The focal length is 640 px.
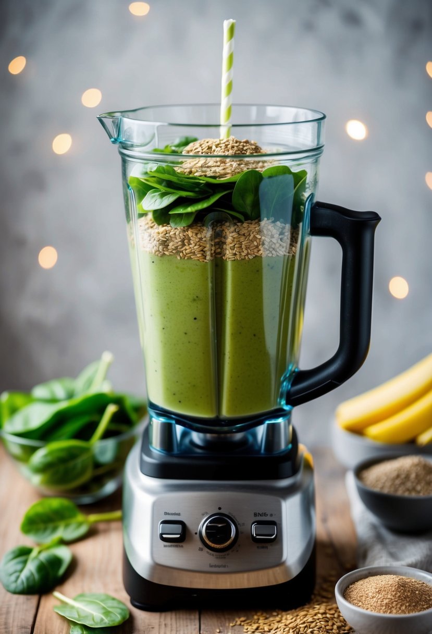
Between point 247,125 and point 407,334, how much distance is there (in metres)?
0.62

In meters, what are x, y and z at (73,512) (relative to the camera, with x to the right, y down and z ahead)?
(-0.20, 0.28, 0.92)

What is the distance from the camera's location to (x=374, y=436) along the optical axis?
1.03 m

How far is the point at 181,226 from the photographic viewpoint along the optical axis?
0.65 m

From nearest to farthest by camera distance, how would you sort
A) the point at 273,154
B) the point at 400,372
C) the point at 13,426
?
the point at 273,154, the point at 13,426, the point at 400,372

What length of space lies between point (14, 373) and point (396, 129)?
793 mm

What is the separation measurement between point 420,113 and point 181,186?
1.87 ft

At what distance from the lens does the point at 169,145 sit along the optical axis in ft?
2.42

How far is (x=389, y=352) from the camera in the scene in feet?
3.73

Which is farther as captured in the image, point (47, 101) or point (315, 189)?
point (47, 101)

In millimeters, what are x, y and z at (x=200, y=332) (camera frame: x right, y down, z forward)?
(-17, 17, 698)

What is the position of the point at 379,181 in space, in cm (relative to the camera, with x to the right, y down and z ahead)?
(27, -22, 105)

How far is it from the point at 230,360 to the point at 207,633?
302mm

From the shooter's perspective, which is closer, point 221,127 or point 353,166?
point 221,127

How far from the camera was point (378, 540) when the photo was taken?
0.85 metres

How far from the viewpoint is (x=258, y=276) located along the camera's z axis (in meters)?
0.67

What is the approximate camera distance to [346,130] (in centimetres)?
104

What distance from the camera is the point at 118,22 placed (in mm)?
1014

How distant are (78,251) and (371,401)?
56 centimetres

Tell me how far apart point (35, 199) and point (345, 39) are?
57 cm

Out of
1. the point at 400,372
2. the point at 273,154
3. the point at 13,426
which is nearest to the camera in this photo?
the point at 273,154

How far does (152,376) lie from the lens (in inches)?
29.7
